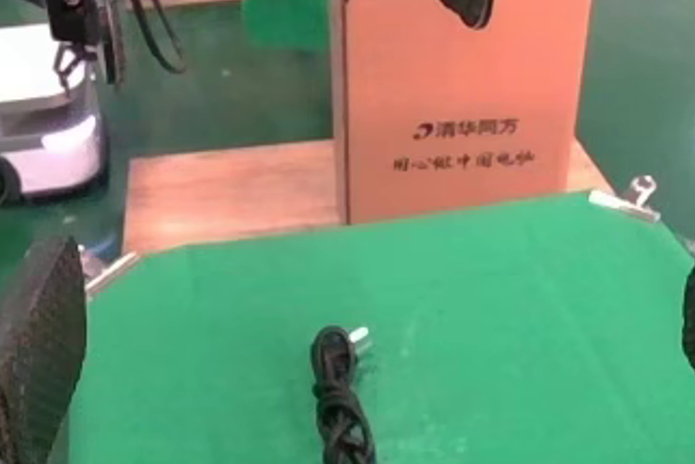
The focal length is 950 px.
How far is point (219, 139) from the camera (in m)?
2.518
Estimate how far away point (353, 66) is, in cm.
157.7
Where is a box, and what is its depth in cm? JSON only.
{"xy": [455, 96], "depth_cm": 161.8}
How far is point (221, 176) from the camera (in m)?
2.343
